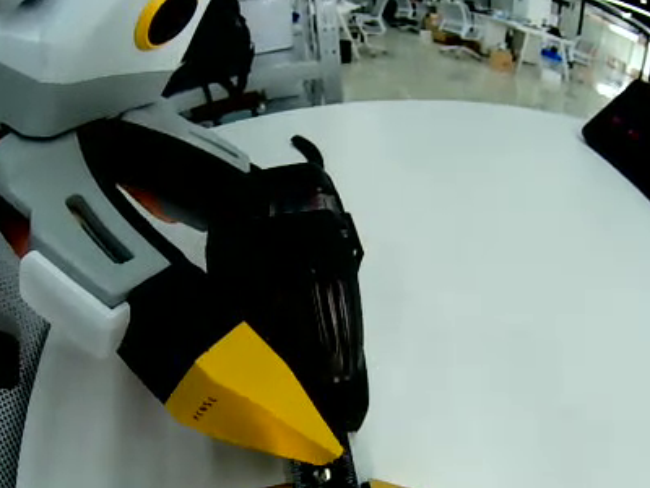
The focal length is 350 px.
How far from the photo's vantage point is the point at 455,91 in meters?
2.52

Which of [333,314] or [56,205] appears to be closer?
[56,205]

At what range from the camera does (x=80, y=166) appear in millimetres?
85

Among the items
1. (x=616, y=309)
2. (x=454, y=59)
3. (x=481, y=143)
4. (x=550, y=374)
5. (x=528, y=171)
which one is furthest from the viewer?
(x=454, y=59)

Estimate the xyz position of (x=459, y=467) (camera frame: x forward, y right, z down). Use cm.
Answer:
(11.4, 5.7, 9.1)

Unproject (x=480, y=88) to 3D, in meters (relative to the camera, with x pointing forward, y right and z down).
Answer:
(2.610, 1.322, -1.431)

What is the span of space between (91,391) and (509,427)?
22.5 centimetres

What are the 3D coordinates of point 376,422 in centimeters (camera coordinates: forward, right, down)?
(13.5, 2.3, 7.7)

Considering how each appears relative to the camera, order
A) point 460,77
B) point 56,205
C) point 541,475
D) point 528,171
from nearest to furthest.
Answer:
point 56,205 < point 541,475 < point 528,171 < point 460,77

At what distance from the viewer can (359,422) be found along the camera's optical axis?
0.377 feet

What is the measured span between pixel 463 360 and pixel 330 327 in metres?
0.09

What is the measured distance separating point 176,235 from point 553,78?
169.62 inches

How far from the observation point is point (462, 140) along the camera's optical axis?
32.1 cm

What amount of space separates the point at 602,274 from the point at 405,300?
0.15m

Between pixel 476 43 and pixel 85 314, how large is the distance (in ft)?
14.60

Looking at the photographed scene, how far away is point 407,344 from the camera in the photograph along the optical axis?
0.534 feet

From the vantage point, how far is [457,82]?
2.71 meters

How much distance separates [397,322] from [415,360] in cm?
2.4

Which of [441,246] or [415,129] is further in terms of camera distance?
[415,129]

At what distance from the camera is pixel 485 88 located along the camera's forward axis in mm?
2615

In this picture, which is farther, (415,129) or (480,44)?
(480,44)

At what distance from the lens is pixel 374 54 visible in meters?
3.35

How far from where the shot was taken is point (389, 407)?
0.14m
